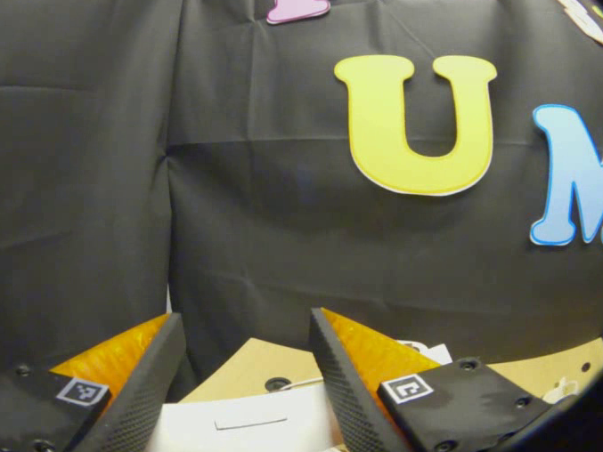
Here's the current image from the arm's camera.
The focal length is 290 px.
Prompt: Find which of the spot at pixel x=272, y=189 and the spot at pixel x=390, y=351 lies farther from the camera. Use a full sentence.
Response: In this photo, of the spot at pixel x=272, y=189 and the spot at pixel x=390, y=351, the more distant one is the spot at pixel x=272, y=189.

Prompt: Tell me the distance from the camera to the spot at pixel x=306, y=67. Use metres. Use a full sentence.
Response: The spot at pixel x=306, y=67 is at a depth of 0.559 m.

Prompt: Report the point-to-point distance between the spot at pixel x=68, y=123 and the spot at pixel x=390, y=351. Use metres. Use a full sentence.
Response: The Euclidean distance from the spot at pixel x=68, y=123 to the spot at pixel x=390, y=351 measures 0.738 m.

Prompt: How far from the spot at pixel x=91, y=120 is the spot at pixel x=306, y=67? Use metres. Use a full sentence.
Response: In the real scene, the spot at pixel x=306, y=67 and the spot at pixel x=91, y=120 are separated by 0.544 m, point to point.

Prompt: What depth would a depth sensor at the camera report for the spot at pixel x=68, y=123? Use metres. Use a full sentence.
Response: Looking through the camera, the spot at pixel x=68, y=123 is about 0.449 m away.

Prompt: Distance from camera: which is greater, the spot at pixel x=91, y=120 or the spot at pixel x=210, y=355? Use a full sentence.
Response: Of the spot at pixel x=91, y=120 and the spot at pixel x=210, y=355, the more distant from the viewpoint is the spot at pixel x=210, y=355.

